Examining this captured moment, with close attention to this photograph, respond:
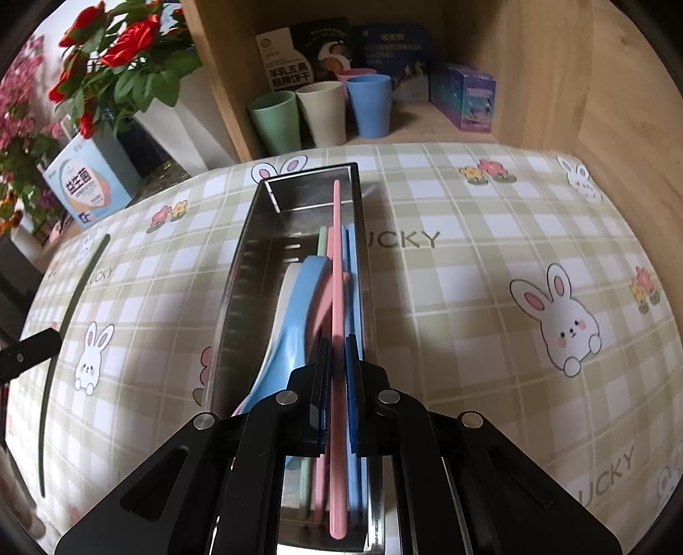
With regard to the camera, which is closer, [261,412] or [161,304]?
[261,412]

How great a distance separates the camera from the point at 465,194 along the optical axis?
9.61 inches

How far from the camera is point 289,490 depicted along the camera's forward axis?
0.12 m

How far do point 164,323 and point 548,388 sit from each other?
1.050 feet

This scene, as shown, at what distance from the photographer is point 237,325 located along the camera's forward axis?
0.536ft

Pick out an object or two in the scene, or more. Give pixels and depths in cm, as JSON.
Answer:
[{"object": "pink chopstick", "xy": [336, 277], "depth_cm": 15.3}, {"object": "steel tray", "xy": [239, 277], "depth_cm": 17.6}]

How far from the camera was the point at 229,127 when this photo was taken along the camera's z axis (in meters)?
0.28

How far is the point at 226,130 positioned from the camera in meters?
0.33

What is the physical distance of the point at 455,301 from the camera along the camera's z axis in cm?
17.7

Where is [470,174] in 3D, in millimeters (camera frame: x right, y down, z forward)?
(157, -128, 264)

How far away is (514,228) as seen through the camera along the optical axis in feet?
0.68

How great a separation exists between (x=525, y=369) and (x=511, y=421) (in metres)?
0.04

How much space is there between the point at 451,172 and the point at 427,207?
0.08 metres

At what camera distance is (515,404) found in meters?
0.13

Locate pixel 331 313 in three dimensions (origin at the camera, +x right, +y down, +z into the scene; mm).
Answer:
(-3, 17, 153)

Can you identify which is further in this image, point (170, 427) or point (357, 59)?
point (357, 59)

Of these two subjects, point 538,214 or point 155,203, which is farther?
point 155,203

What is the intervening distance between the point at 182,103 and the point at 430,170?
338 mm
